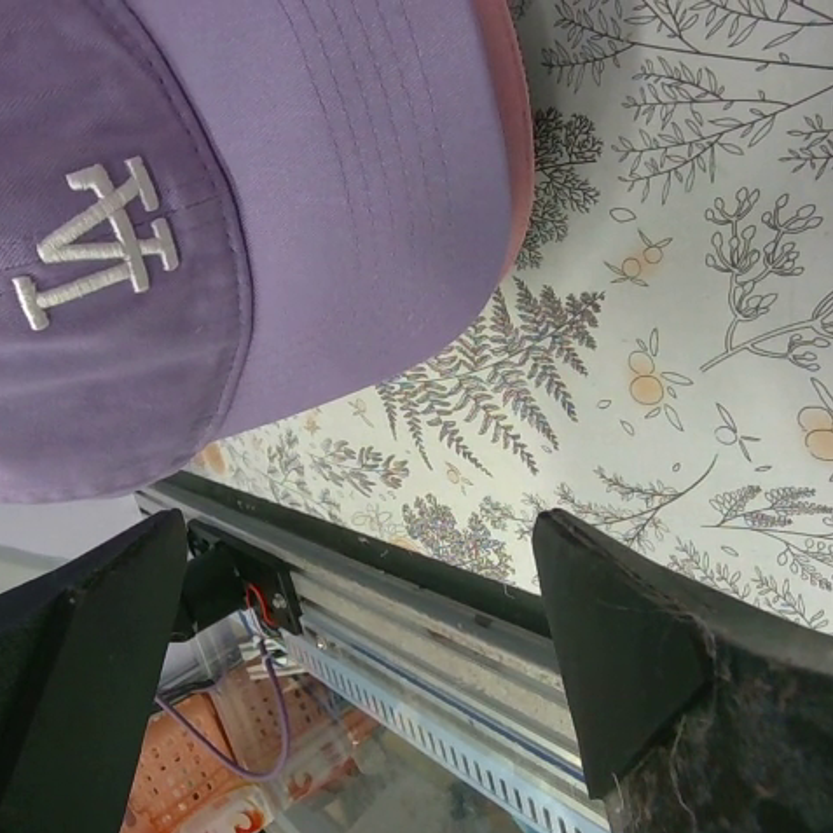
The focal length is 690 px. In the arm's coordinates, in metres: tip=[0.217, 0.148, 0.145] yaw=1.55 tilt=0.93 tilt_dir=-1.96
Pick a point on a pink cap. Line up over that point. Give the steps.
Pink cap: pixel (510, 107)
Going straight down, the gripper lands at: (694, 338)
Gap right in the picture ≈ -0.031 m
Gap up in the picture ≈ 0.071 m
Picture right, in the arm's axes = (cos(yaw), sin(yaw)) = (cos(1.55), sin(1.55)) = (0.021, 1.000)
Picture up, in the arm's axes = (-sin(yaw), cos(yaw)) = (-1.000, 0.021)
Move = gap right · picture right + gap up · picture up = -0.031 · (0.021, 1.000) + 0.071 · (-1.000, 0.021) = (-0.072, -0.030) m
Goal = tip + move = (0.217, 0.148) + (-0.072, -0.030) = (0.145, 0.118) m
Length of the move = √((-0.072)² + (-0.030)²) = 0.078 m
Lined up before moving (within 0.02 m)? 0.078 ≥ 0.02, so no
